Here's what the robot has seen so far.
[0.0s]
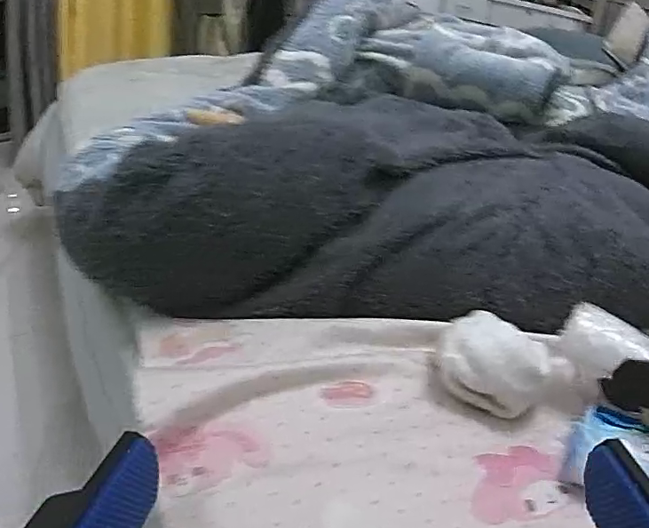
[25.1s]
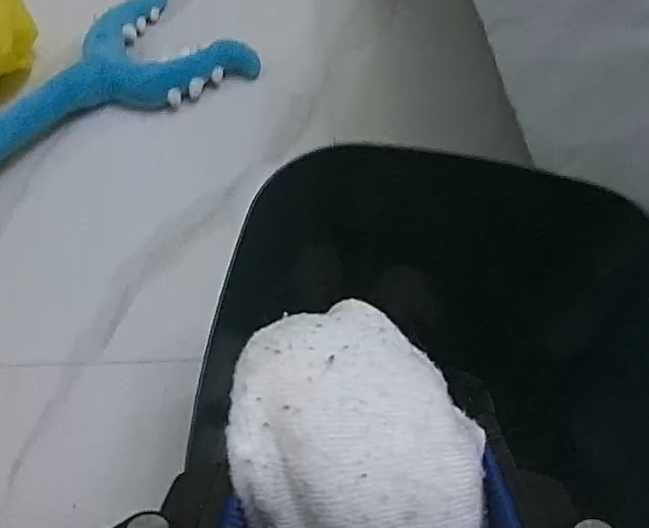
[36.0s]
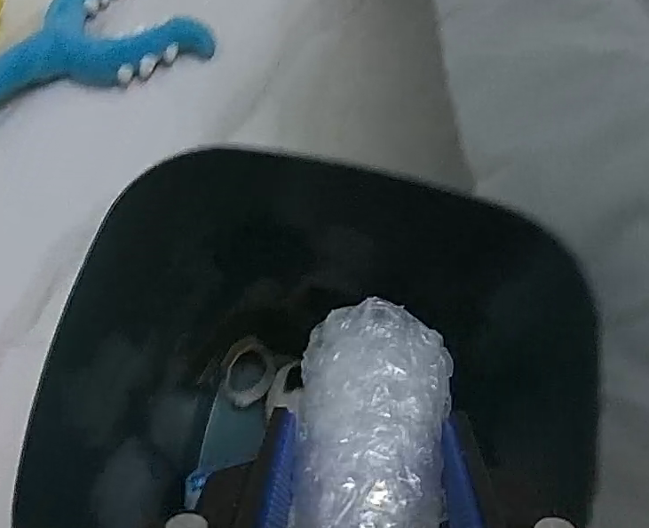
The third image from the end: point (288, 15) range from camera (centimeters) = 184
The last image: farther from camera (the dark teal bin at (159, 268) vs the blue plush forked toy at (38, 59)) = blue plush forked toy
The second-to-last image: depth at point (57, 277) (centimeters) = 54
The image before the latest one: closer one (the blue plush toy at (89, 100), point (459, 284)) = point (459, 284)
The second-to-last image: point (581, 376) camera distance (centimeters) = 33
